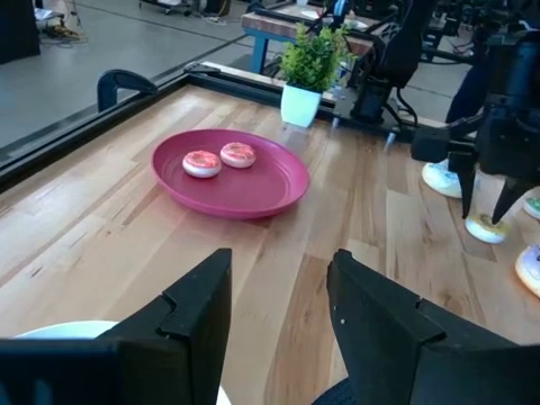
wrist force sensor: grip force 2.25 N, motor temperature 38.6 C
What depth would a depth sensor at the camera report for the spot at pixel (347, 272)? (Unit: cm)
Answer: approximately 9.1cm
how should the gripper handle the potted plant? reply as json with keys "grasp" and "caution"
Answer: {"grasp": "hold the pot by its sides and keep it upright", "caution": "don't squeeze or pull the leaves"}
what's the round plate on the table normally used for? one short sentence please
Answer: it's normally used for holding or serving food.
The spot at pixel (404, 192) and the yellow donut located at (485, 230): distance? (Unit: cm)
Answer: approximately 11.5cm
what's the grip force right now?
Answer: 2.25 N
Camera-to-yellow donut located at (485, 230) range? (Unit: cm)
Answer: approximately 47.4cm
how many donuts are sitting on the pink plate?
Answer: two donuts
